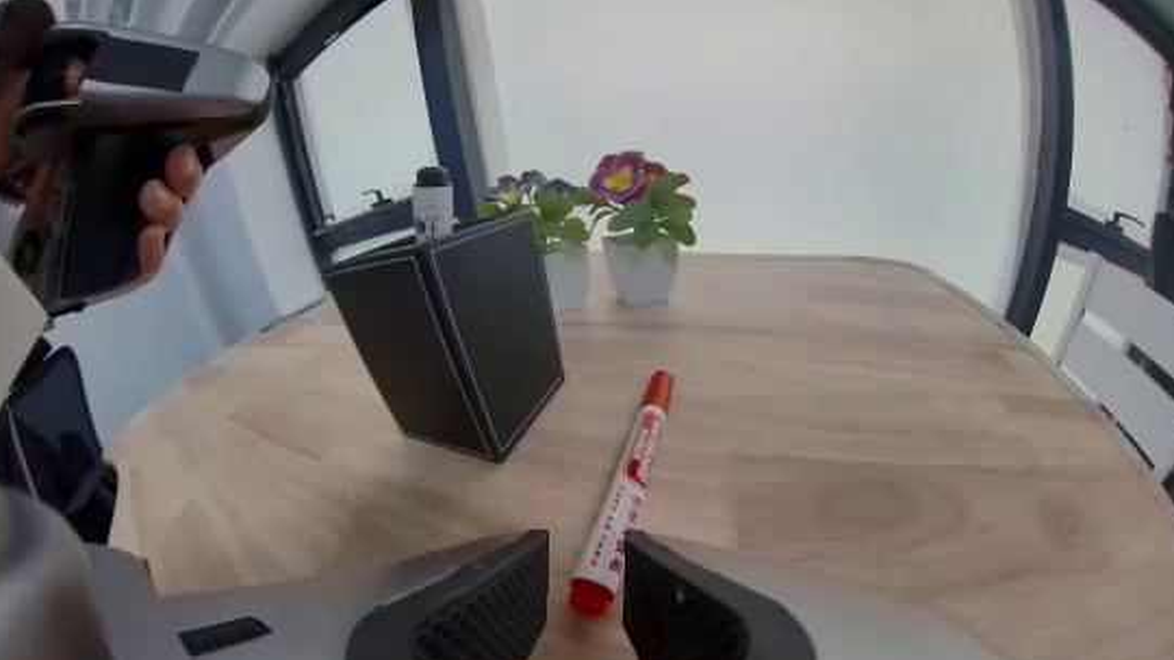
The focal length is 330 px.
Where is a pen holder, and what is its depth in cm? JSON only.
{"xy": [450, 322], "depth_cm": 12.8}
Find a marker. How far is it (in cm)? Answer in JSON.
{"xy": [595, 585], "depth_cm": 9.9}
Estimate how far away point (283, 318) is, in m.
0.642
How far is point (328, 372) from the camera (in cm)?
31.5
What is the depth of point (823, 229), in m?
0.674
